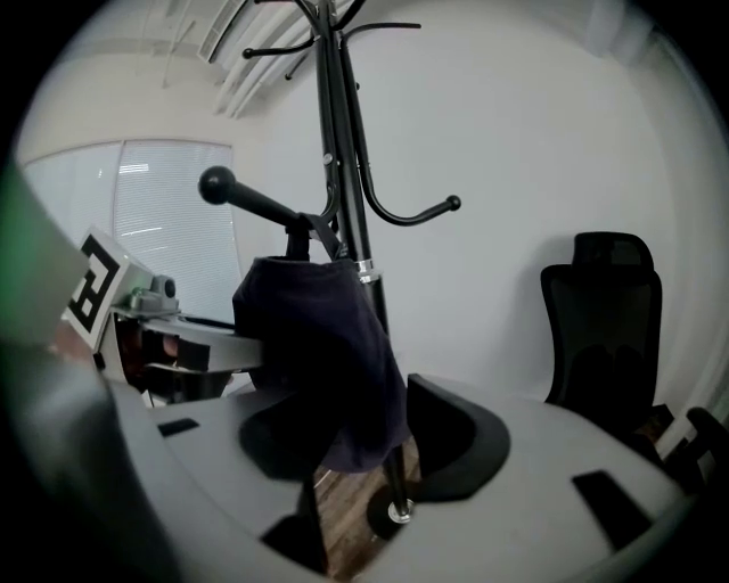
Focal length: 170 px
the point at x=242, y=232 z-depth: 135 centimetres
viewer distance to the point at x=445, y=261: 71 centimetres
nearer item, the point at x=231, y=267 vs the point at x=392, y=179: the point at x=392, y=179
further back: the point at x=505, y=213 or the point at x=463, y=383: the point at x=463, y=383
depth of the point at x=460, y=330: 73 centimetres
